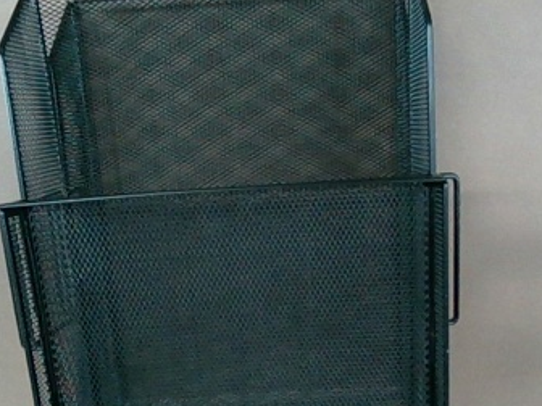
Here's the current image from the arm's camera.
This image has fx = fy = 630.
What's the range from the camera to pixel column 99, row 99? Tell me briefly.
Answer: Roughly 48.8cm from the viewpoint.
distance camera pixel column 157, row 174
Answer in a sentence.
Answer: Its depth is about 49.4cm.
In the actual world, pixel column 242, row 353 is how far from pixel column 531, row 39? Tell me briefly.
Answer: Looks like 32.9cm.
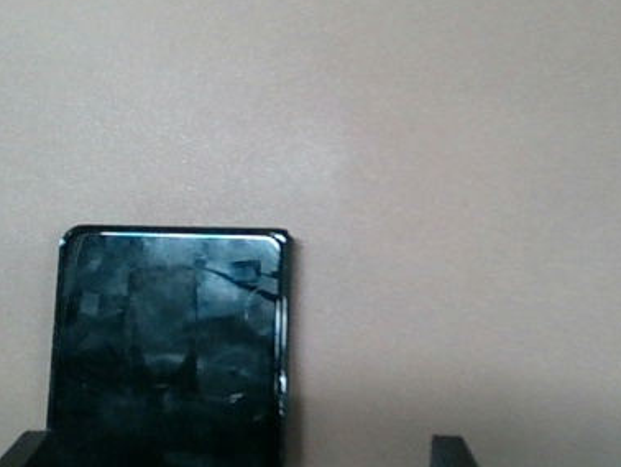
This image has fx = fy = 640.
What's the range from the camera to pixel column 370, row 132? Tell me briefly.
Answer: Roughly 19.9cm from the viewpoint.
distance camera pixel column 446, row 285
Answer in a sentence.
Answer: Its depth is about 19.3cm.
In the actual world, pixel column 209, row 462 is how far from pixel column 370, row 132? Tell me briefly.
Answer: Looks like 11.0cm.
